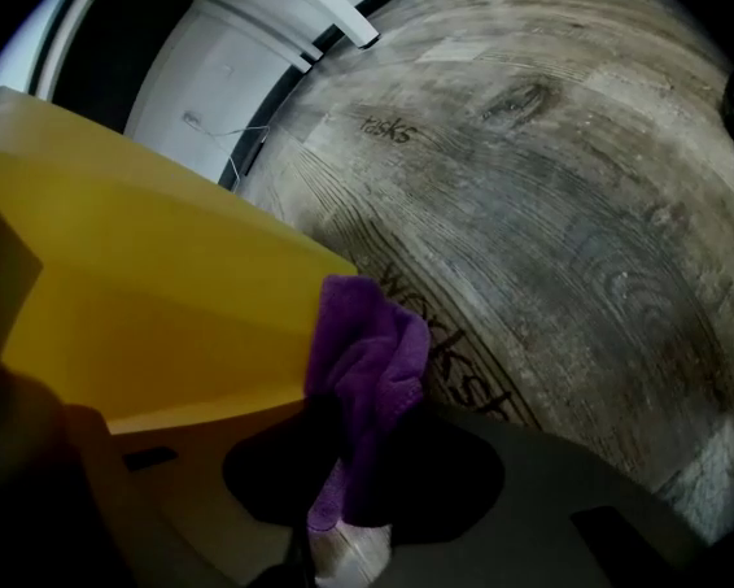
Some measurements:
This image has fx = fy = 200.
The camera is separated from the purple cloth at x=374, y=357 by 10 cm.
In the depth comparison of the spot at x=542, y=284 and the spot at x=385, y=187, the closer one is the spot at x=542, y=284.
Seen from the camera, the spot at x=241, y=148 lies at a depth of 84 cm.
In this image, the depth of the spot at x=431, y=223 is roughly 13 cm.
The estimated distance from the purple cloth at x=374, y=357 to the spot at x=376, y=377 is 1 cm.
